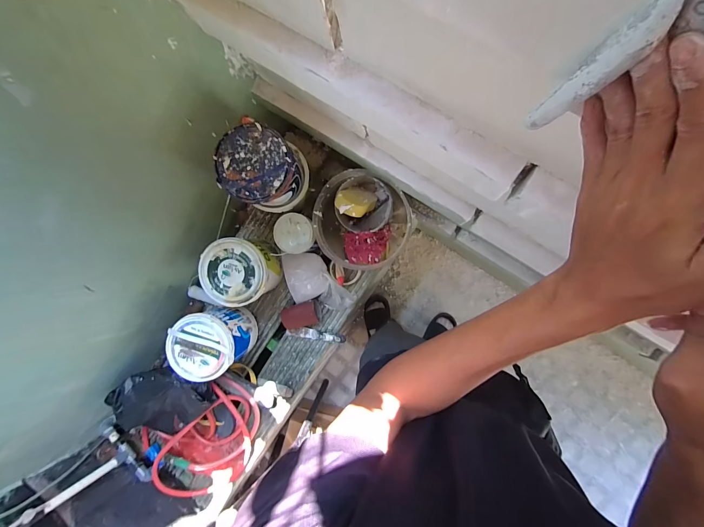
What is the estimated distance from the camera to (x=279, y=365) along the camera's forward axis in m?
1.024

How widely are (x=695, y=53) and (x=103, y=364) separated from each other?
114.9cm

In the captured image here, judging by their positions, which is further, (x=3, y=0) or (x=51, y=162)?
(x=51, y=162)

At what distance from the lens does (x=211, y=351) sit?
84.1cm

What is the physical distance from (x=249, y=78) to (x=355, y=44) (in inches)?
16.29

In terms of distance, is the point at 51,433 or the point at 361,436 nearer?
the point at 361,436

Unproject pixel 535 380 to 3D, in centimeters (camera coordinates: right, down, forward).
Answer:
(81.5, 52.4, 142.2)

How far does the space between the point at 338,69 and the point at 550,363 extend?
4.891ft

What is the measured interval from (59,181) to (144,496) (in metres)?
0.970

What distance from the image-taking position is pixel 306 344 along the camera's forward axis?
3.312 feet

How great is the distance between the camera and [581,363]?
135.7 centimetres

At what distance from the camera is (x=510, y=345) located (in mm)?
274

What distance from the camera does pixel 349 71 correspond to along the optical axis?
1.410ft

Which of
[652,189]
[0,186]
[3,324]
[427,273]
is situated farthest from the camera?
[427,273]

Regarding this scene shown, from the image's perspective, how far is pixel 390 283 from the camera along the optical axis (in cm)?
149.9

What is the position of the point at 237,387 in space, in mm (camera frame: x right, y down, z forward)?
(-350, 379, 974)

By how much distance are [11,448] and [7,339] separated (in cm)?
36.0

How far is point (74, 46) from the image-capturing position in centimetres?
42.2

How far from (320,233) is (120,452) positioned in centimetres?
87.4

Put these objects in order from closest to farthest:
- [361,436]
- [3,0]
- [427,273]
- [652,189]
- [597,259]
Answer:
[652,189], [597,259], [361,436], [3,0], [427,273]

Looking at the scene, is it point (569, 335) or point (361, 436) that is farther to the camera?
point (361, 436)

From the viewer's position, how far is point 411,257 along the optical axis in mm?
1494

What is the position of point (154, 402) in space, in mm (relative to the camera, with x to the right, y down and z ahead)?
(-539, 381, 873)
